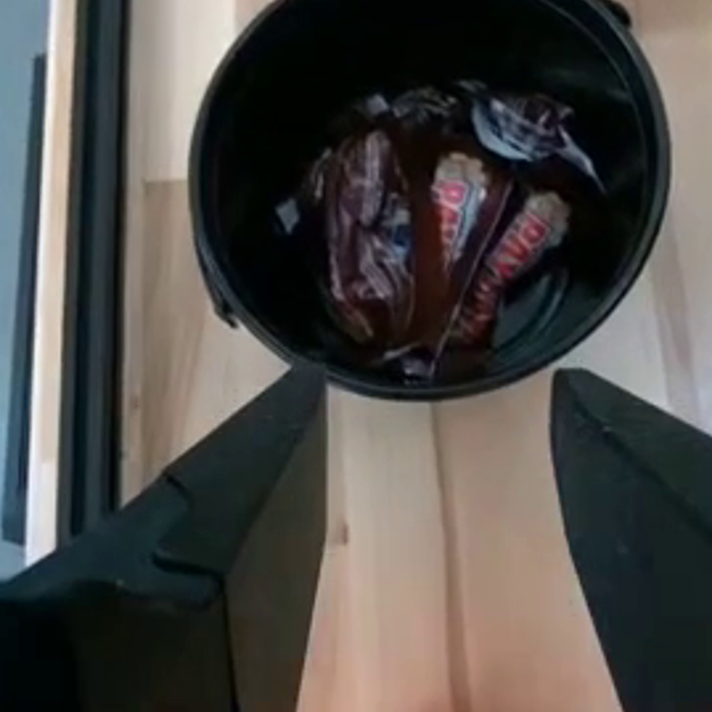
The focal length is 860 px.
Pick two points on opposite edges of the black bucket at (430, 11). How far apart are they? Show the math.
Real span ≈ 14.4 cm
Opposite edges: (191, 170), (668, 170)
Span in the image = 668 - 191 = 477 px
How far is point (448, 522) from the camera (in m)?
0.341
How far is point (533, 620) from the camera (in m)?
0.328
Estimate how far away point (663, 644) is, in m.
0.076
